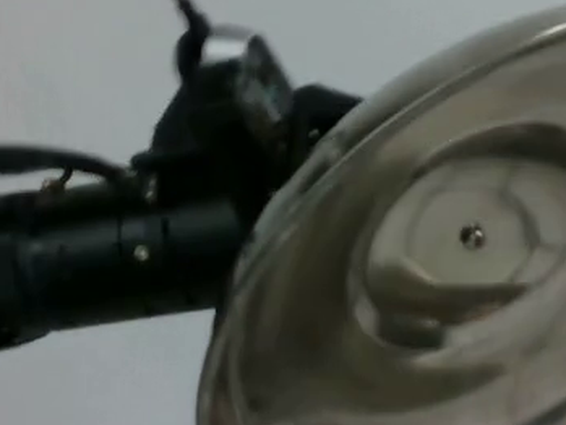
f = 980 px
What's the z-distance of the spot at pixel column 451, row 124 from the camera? roughly 29 cm
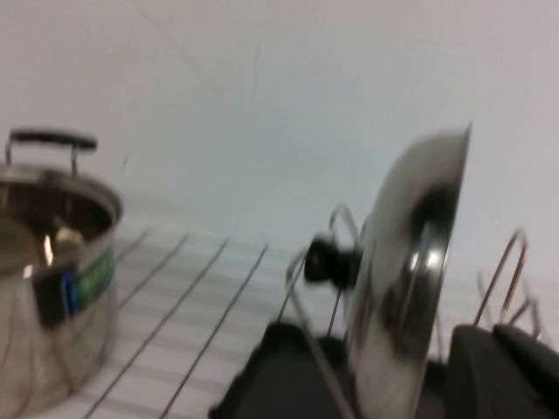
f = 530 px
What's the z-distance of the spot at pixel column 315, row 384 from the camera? roughly 46 cm
